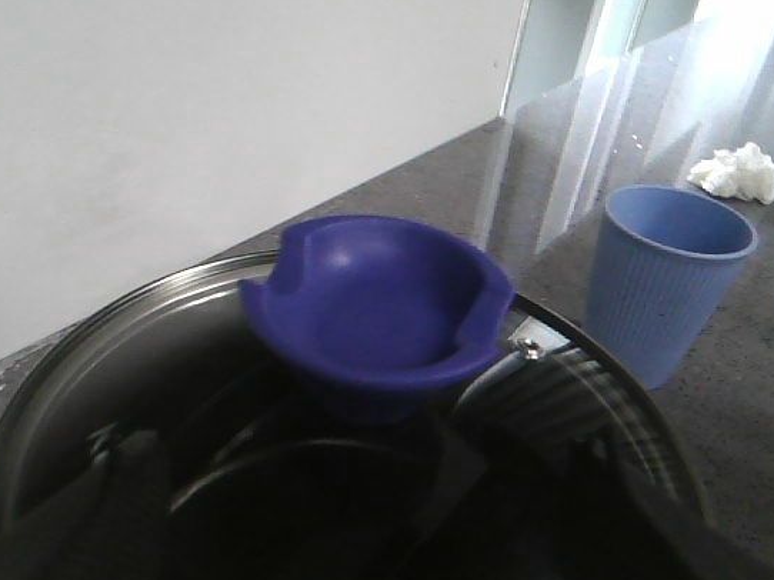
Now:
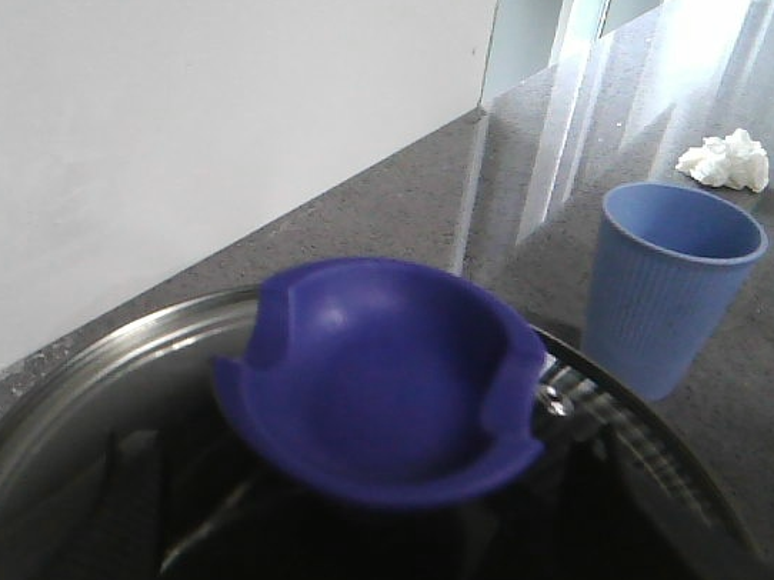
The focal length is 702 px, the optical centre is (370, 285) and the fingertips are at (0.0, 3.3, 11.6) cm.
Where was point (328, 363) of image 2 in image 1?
[334, 292]
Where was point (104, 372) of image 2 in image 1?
[146, 314]
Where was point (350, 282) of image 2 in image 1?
[357, 233]
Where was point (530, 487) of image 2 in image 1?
[506, 426]
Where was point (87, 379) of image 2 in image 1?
[130, 319]
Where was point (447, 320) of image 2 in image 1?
[434, 265]
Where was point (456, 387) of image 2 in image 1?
[437, 316]
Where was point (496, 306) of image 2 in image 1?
[473, 258]
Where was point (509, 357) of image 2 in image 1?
[483, 293]
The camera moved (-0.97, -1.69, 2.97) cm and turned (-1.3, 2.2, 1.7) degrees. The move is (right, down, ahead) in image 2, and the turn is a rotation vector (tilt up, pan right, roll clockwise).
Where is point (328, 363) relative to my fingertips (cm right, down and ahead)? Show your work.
Match in image 1: (334, 292)
Lens distortion: small
Without the rotation = (334, 292) rotated by (1.3, -2.2, -1.7) degrees = (307, 278)
Parallax in y = 278 − 363 = -85 px
Pixels from centre = 278 − 285 = -7 px
Depth = (focal length × move down − pixels from centre × move ahead) / parallax = (702 × (-1.69) − (-7) × 2.97) / (-85) = (-1186.38 − (-20.79)) / (-85) = -1165.59 / (-85) = 13.7 cm
Right of the camera = (x − centre x) × depth / focal length = (328 − 370) × 13.7 / 702 = -0.8 cm
Down from the camera = (y − centre y) × depth / focal length = (363 − 285) × 13.7 / 702 = 1.5 cm
Offset = (right, down, depth) − fingertips = (-0.8, 1.5, 13.7) − (0.0, 3.3, 11.6) = (-0.8, -1.8, 2.1) cm
Is that point where the fingertips would close? no
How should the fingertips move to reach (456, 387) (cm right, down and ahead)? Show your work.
Match in image 1: (437, 316)
Lens distortion: small
Without the rotation = (437, 316) rotated by (1.3, -2.2, -1.7) degrees = (411, 298)
Parallax in y = 298 − 387 = -89 px
Pixels from centre = 298 − 285 = 13 px
Depth = (focal length × move down − pixels from centre × move ahead) / parallax = (702 × (-1.69) − 13 × 2.97) / (-89) = (-1186.38 − 38.61) / (-89) = -1224.99 / (-89) = 13.8 cm
Right of the camera = (x − centre x) × depth / focal length = (456 − 370) × 13.8 / 702 = 1.7 cm
Down from the camera = (y − centre y) × depth / focal length = (387 − 285) × 13.8 / 702 = 2.0 cm
Offset = (right, down, depth) − fingertips = (1.7, 2.0, 13.8) − (0.0, 3.3, 11.6) = (1.7, -1.3, 2.2) cm
Is that point where the fingertips would close? no
